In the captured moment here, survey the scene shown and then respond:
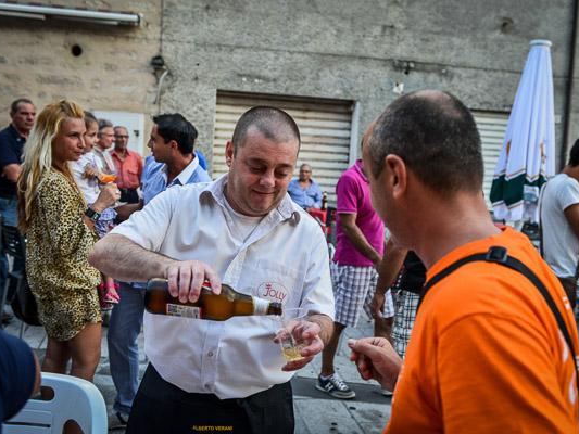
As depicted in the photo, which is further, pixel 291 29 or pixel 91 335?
pixel 291 29

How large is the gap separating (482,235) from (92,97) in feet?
35.0

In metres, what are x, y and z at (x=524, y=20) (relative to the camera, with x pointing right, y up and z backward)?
(4.98, 4.18, -12.24)

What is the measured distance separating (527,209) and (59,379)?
636 cm

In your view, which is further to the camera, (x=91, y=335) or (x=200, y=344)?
(x=91, y=335)

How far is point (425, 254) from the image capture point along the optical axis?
4.41 ft

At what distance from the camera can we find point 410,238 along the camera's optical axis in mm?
1368

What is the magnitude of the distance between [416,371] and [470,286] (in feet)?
0.67

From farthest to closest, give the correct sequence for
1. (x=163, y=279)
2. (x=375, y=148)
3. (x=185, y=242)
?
1. (x=185, y=242)
2. (x=163, y=279)
3. (x=375, y=148)

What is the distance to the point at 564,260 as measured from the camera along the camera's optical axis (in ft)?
16.1

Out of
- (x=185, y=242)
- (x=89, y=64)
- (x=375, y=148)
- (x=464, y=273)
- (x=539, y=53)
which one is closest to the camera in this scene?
(x=464, y=273)

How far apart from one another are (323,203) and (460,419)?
1004 cm

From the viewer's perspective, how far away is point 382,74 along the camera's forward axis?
1189 centimetres

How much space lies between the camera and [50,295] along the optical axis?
3262mm

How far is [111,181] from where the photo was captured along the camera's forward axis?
3.95 metres

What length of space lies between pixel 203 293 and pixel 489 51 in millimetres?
11957

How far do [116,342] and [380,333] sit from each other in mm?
2172

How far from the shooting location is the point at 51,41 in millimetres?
10664

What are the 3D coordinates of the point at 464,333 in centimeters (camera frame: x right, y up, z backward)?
(31, -21, -103)

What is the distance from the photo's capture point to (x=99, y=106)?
35.7 ft

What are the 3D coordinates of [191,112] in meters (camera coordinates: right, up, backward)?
(-1.89, 2.02, -11.24)

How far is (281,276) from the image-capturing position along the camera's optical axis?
84.4 inches

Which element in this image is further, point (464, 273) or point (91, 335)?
point (91, 335)
